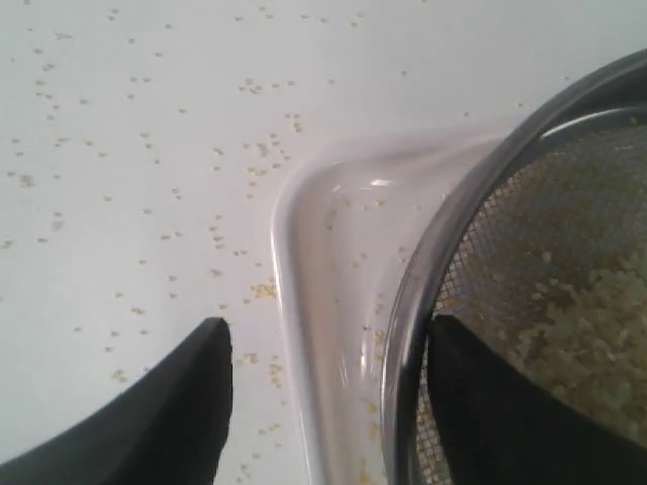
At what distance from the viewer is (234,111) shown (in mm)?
184

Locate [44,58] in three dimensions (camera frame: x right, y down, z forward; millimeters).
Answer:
(-99, -58, 180)

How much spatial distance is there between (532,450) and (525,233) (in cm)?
11.4

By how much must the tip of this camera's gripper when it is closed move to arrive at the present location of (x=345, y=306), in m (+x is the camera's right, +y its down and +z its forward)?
(0.007, -0.001, 0.056)

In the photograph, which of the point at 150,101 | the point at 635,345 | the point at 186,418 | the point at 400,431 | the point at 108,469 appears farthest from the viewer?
the point at 150,101

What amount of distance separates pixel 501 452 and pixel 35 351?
0.156 m

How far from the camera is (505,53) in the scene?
0.190m

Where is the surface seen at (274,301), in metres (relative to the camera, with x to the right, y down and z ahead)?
(-0.017, 0.029, 0.178)

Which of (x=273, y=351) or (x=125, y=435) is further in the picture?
(x=273, y=351)

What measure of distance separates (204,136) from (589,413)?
0.516 feet

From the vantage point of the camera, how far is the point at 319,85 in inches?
7.36

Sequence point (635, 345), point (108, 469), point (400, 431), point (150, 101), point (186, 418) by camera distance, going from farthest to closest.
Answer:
point (150, 101), point (635, 345), point (400, 431), point (186, 418), point (108, 469)

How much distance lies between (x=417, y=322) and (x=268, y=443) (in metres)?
0.084

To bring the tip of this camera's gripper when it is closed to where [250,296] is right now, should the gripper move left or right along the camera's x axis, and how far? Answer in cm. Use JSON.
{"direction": "left", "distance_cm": 2.7}

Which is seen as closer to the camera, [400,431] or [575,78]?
[400,431]

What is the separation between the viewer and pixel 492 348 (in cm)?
16.3

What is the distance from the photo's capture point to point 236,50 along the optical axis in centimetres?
18.6

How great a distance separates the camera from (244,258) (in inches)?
7.02

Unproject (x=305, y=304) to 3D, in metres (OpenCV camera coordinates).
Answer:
(-0.006, 0.030, 0.174)

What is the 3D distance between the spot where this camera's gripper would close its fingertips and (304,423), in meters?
0.063

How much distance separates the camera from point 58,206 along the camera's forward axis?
0.574 ft

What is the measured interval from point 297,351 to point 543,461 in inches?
4.53

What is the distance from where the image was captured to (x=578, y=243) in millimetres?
169

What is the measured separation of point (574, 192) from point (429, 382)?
0.096m

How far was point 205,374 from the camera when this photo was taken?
94 mm

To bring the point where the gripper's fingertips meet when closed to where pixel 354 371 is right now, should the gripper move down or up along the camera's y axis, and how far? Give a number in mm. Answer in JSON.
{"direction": "down", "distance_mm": 21}

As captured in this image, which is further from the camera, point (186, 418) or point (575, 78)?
point (575, 78)
